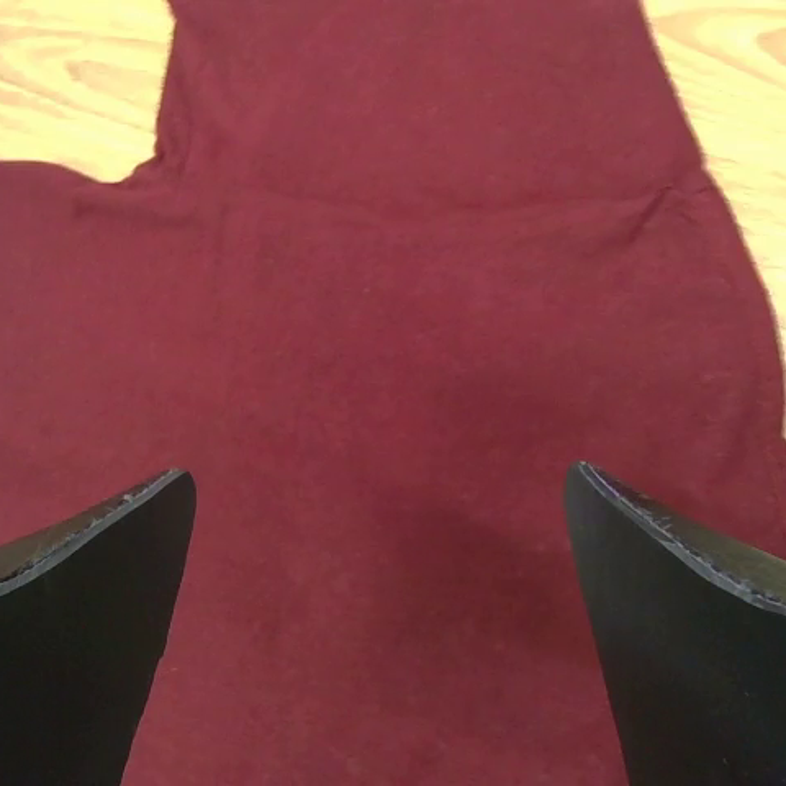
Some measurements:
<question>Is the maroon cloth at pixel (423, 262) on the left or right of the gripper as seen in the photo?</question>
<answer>right</answer>
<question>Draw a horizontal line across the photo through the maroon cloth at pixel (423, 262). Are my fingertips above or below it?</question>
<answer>below</answer>
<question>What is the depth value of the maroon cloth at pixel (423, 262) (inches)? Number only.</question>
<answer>9.8</answer>
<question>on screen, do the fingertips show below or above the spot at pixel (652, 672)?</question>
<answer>above</answer>
